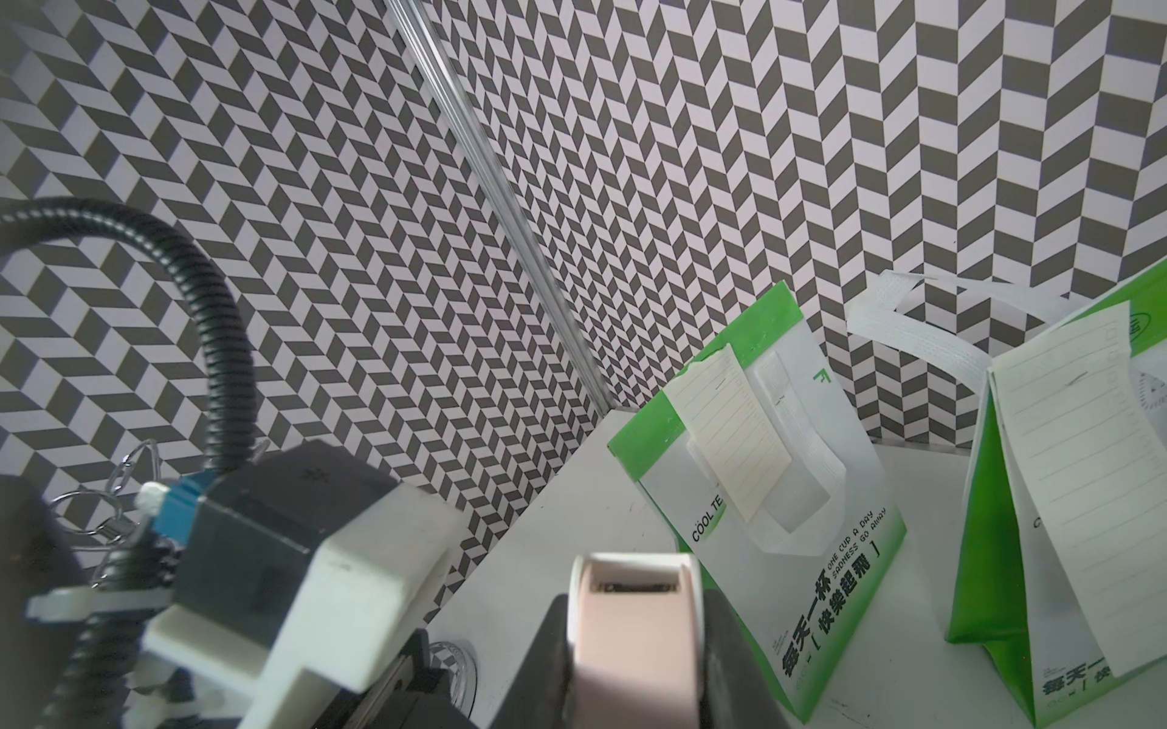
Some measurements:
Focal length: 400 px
Taking its longest dimension, the lined receipt located at (711,396) measures about 109 millimetres.
In camera coordinates, the lined receipt located at (711,396) has a depth of 293 millimetres.
